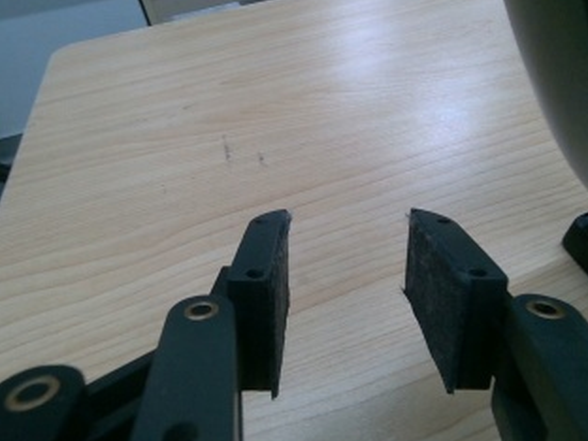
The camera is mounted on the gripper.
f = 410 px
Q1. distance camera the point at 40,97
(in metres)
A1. 0.372m

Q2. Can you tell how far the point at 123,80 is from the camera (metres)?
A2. 0.377m

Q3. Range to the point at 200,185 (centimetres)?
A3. 25.6cm

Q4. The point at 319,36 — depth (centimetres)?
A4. 39.2cm

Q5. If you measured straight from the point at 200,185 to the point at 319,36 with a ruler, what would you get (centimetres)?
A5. 22.2cm

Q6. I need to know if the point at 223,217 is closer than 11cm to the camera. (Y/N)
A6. N

